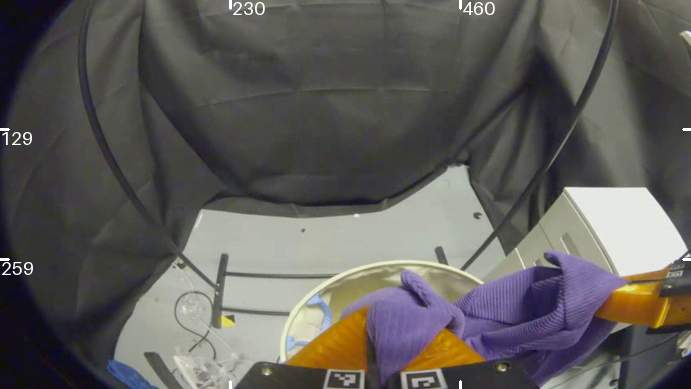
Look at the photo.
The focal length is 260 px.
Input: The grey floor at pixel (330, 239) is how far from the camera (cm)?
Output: About 93.0 centimetres
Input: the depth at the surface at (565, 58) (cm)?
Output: About 59.3 centimetres
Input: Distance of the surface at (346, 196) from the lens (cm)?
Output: About 111.2 centimetres
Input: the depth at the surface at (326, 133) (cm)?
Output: About 94.3 centimetres
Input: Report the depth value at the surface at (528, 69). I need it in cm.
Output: About 81.1 centimetres
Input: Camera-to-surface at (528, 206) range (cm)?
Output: About 95.9 centimetres
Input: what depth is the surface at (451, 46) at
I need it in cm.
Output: About 76.2 centimetres
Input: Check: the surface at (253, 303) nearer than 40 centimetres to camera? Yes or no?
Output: No
